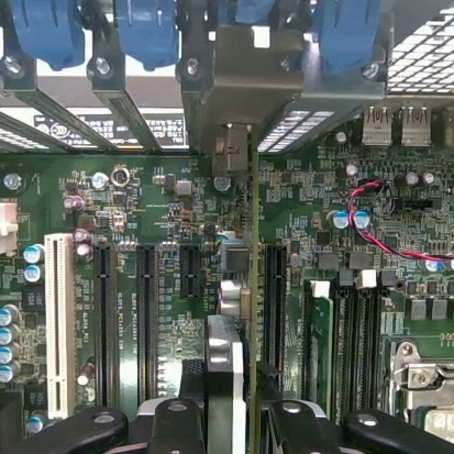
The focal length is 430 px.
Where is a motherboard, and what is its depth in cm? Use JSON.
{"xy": [153, 188], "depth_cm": 20.7}
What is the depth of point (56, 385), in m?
0.200
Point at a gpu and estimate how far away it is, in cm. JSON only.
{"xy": [224, 375], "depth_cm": 12.3}
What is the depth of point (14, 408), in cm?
20.2
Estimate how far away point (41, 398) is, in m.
0.210
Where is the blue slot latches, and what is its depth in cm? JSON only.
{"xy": [148, 19], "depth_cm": 8.5}
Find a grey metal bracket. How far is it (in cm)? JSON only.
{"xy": [235, 90], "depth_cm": 9.9}
